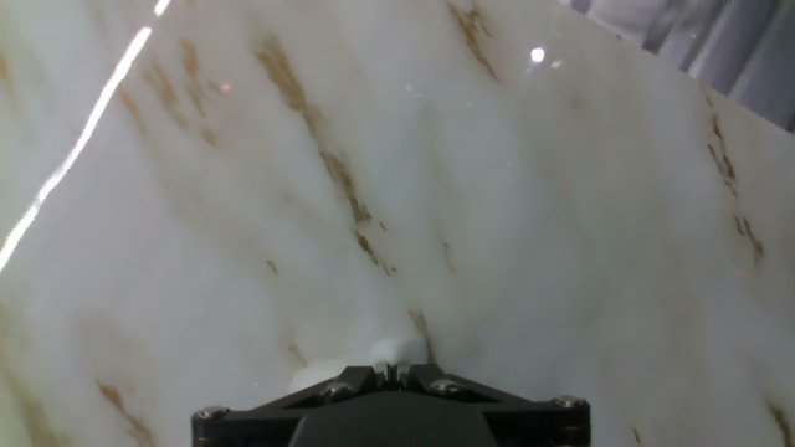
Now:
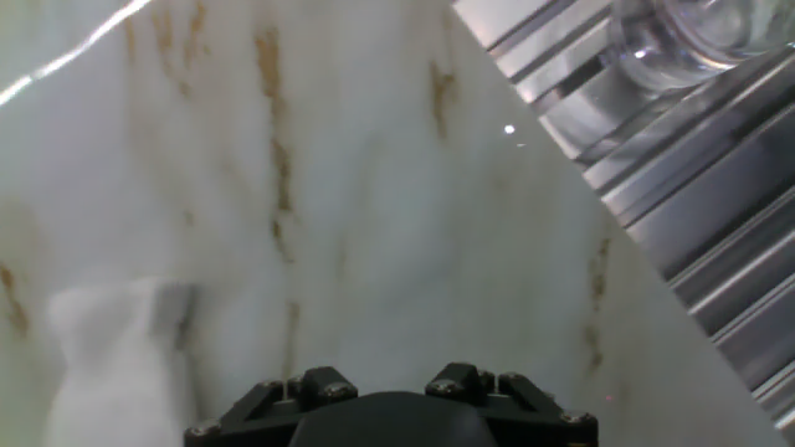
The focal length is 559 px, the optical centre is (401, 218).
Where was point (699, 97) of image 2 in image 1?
out of view
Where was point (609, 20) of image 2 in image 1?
out of view
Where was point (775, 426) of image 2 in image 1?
out of view
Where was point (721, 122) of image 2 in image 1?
out of view
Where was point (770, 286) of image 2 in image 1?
out of view
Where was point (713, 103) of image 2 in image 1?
out of view
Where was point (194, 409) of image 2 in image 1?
out of view
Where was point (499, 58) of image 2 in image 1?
out of view
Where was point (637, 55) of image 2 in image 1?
out of view
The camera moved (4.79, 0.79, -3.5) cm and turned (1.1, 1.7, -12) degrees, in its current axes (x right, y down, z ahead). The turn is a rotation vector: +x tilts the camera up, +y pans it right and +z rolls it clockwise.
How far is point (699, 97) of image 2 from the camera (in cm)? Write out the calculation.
Match in image 1: out of view, so can't triangulate
Depth by eye ≈ 31.8 cm
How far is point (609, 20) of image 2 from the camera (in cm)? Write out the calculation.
Match in image 1: out of view, so can't triangulate
Depth by eye ≈ 31.9 cm
